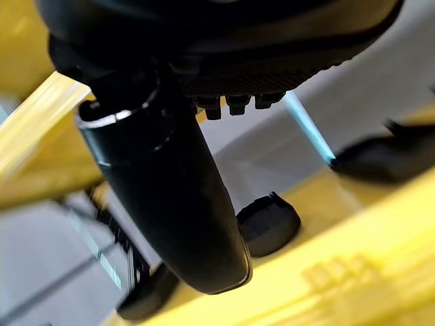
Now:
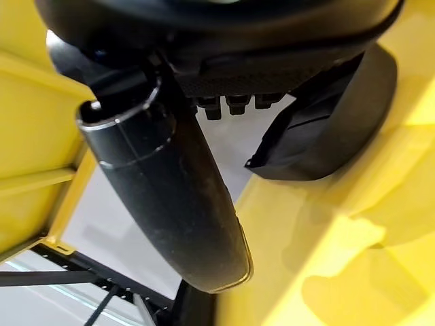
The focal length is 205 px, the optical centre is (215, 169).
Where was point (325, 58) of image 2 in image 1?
on the gripper
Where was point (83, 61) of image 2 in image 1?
on the gripper
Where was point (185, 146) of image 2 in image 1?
on the gripper
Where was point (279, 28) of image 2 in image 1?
on the gripper
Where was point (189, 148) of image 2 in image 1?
on the gripper
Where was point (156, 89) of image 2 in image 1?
on the gripper
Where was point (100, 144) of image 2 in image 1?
on the gripper
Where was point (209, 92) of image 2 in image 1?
on the gripper
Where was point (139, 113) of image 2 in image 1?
on the gripper
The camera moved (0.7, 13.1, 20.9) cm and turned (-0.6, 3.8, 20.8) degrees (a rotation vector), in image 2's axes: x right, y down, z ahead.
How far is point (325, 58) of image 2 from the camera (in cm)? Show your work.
In image 1: it moves with the camera, so can't triangulate
Depth: about 4.9 cm
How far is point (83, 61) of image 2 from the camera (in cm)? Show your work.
In image 1: it moves with the camera, so can't triangulate
Depth: about 5.0 cm
